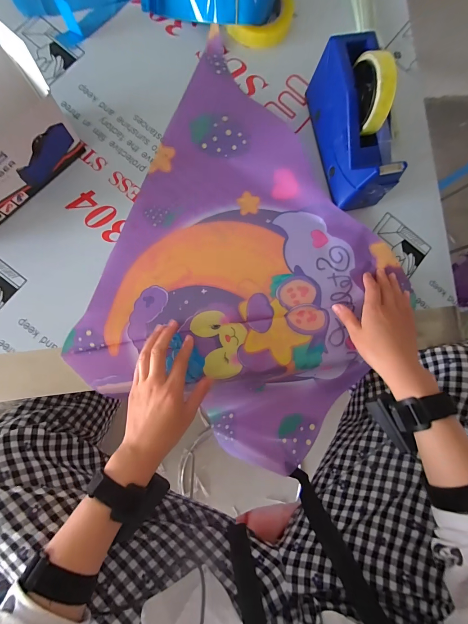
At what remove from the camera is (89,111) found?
43.2 centimetres

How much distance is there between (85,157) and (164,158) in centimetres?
11.4

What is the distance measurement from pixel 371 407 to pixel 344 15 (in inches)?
25.16

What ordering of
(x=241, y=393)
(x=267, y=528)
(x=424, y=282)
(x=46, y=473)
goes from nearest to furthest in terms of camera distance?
(x=46, y=473), (x=267, y=528), (x=424, y=282), (x=241, y=393)

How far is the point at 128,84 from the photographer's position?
0.44 metres

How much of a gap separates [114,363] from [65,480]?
15.0 cm

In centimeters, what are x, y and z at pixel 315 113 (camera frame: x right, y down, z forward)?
(12.7, -30.8, 44.6)

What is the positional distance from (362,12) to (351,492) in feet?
2.50

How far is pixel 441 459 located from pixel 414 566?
0.486ft

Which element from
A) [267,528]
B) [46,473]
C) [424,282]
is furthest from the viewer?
[424,282]

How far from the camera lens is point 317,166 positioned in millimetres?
453

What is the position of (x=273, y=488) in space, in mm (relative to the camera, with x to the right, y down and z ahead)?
(116, 514, 839)

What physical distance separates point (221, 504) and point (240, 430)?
45.8cm

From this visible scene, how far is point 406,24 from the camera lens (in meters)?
0.50

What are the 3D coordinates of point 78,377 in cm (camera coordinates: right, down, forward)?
(-21.1, 8.9, 38.9)

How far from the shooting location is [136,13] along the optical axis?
452 millimetres

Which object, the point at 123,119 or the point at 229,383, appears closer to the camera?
the point at 123,119

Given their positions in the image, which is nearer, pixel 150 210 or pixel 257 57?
pixel 150 210

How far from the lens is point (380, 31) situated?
19.55 inches

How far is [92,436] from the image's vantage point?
45.6cm

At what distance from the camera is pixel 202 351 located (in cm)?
41.5

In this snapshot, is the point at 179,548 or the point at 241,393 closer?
the point at 179,548

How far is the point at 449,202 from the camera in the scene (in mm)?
1150
